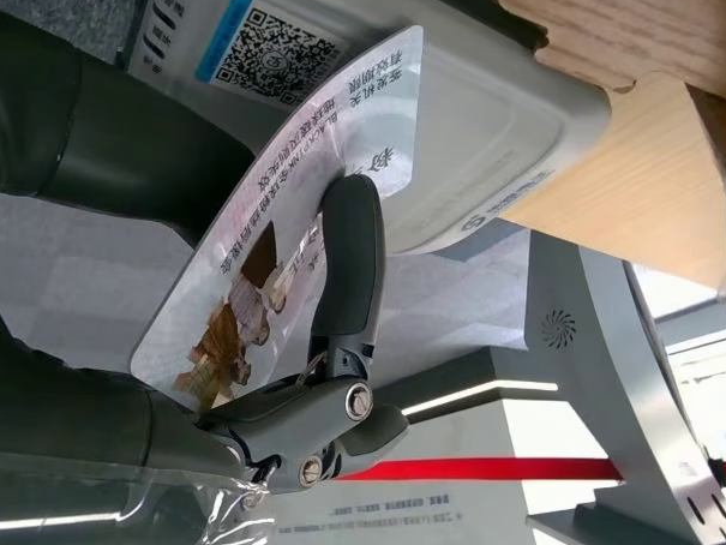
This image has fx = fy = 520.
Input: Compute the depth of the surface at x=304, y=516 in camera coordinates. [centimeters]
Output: It's about 442.0 cm away.
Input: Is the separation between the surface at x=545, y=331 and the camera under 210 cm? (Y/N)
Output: Y
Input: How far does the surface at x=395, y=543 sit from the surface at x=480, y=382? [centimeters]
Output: About 133.2 cm apart.
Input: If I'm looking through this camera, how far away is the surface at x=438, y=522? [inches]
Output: It's 131.4 in away.
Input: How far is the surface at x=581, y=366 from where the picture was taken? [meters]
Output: That's 1.218 m.
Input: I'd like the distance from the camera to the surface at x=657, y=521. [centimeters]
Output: 104.4 cm.
